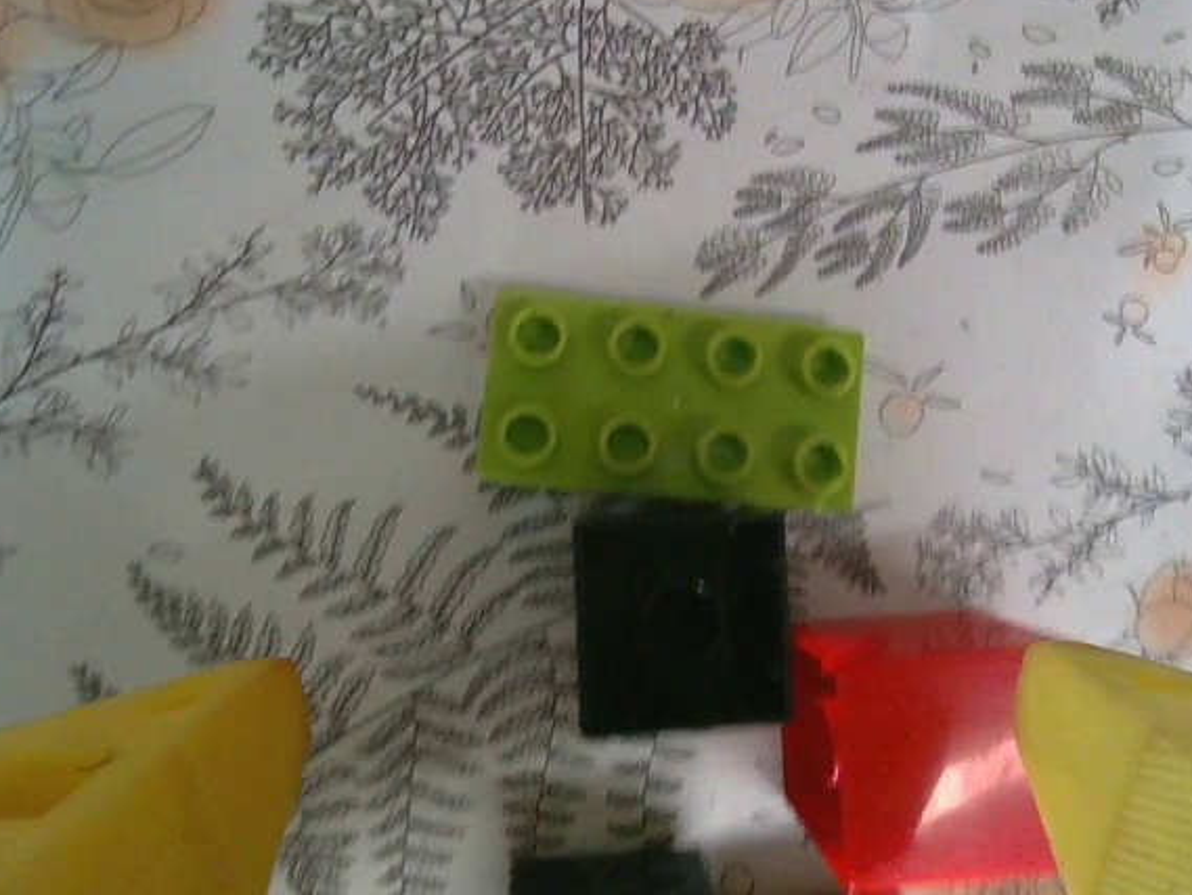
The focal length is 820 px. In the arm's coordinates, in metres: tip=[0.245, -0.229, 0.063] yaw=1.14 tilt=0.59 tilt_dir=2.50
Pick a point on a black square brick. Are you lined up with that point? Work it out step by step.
Black square brick: pixel (679, 615)
Where the gripper would land: (634, 651)
Error right in the picture ≈ 0.007 m
Error up in the picture ≈ 0.004 m
Picture right, in the arm's axes = (cos(yaw), sin(yaw)) = (cos(1.14), sin(1.14)) = (0.418, 0.909)
Picture up, in the arm's axes = (-sin(yaw), cos(yaw)) = (-0.909, 0.418)
Move = error right · picture right + error up · picture up = 0.007 · (0.418, 0.909) + 0.004 · (-0.909, 0.418) = (-0.001, 0.008) m
New position = tip + move = (0.245, -0.229) + (-0.001, 0.008) = (0.244, -0.221) m
Distance to move = √((-0.001)² + 0.008²) = 0.008 m
Lined up (within 0.02 m)? 0.008 < 0.02, so yes
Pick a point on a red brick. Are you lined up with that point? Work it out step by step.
Red brick: pixel (910, 749)
Where the gripper would land: (634, 651)
Error right in the picture ≈ 0.038 m
Error up in the picture ≈ -0.013 m
Picture right, in the arm's axes = (cos(yaw), sin(yaw)) = (cos(1.14), sin(1.14)) = (0.418, 0.909)
Picture up, in the arm's axes = (-sin(yaw), cos(yaw)) = (-0.909, 0.418)
Move = error right · picture right + error up · picture up = 0.038 · (0.418, 0.909) + (-0.013) · (-0.909, 0.418) = (0.028, 0.029) m
New position = tip + move = (0.245, -0.229) + (0.028, 0.029) = (0.273, -0.200) m
Distance to move = √(0.028² + 0.029²) = 0.040 m
Lined up (within 0.02 m)? 0.040 ≥ 0.02, so no
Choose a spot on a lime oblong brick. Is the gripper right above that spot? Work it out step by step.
Lime oblong brick: pixel (673, 399)
Where the gripper would land: (634, 651)
Error right in the picture ≈ 0.009 m
Error up in the picture ≈ 0.038 m
Picture right, in the arm's axes = (cos(yaw), sin(yaw)) = (cos(1.14), sin(1.14)) = (0.418, 0.909)
Picture up, in the arm's axes = (-sin(yaw), cos(yaw)) = (-0.909, 0.418)
Move = error right · picture right + error up · picture up = 0.009 · (0.418, 0.909) + 0.038 · (-0.909, 0.418) = (-0.031, 0.024) m
New position = tip + move = (0.245, -0.229) + (-0.031, 0.024) = (0.214, -0.205) m
Distance to move = √((-0.031)² + 0.024²) = 0.039 m
Lined up (within 0.02 m)? 0.039 ≥ 0.02, so no
